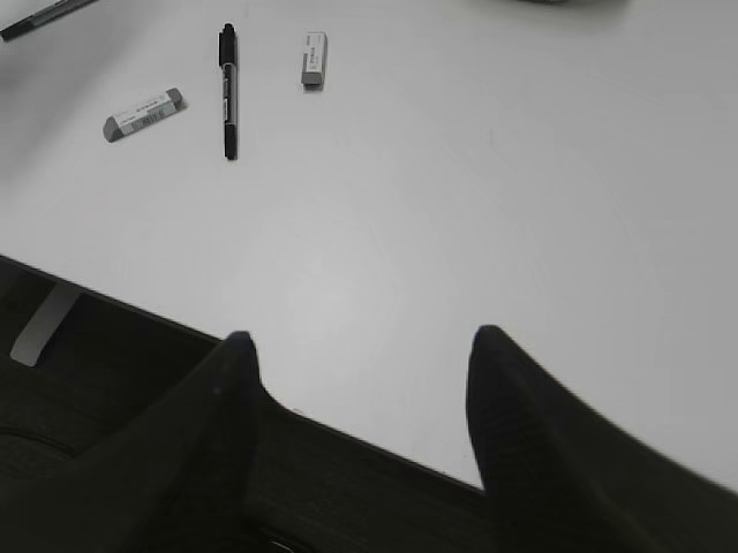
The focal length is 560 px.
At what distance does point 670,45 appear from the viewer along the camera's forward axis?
45.8 cm

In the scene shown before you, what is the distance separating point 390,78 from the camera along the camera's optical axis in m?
0.455

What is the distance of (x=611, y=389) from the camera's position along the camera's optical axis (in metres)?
0.327

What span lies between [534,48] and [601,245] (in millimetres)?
187

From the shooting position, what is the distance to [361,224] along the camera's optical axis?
389 mm

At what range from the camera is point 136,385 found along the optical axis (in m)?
1.046

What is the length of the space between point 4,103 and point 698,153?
534mm

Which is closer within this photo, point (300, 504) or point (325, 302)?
point (325, 302)

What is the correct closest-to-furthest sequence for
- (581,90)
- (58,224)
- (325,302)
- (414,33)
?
(325,302)
(58,224)
(581,90)
(414,33)

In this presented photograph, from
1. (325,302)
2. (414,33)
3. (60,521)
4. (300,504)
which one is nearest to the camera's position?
(60,521)

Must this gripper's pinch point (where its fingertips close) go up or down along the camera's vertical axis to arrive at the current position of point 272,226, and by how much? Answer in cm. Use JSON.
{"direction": "up", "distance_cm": 4.5}

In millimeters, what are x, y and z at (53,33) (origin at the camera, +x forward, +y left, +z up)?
(497, 277, 193)

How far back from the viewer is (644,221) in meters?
0.380

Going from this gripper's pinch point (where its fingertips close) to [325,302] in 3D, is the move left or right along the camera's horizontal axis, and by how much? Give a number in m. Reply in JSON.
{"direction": "left", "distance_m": 0.028}

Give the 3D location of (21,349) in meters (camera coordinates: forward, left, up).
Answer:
(1.072, 0.657, -0.178)

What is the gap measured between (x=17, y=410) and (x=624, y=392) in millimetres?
1073

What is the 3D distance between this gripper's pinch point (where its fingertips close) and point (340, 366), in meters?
0.224

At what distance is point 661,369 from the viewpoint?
33.2 centimetres

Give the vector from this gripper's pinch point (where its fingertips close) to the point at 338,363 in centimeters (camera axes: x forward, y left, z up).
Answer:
(22.1, 1.8, -4.0)

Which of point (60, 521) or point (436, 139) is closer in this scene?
point (60, 521)

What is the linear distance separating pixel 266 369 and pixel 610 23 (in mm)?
393

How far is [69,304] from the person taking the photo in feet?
3.648

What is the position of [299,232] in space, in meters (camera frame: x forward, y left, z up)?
(0.388, 0.049, 0.016)

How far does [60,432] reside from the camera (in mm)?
1013

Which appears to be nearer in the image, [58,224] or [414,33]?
[58,224]

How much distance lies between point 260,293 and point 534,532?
30.0 centimetres

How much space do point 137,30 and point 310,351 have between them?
337 millimetres
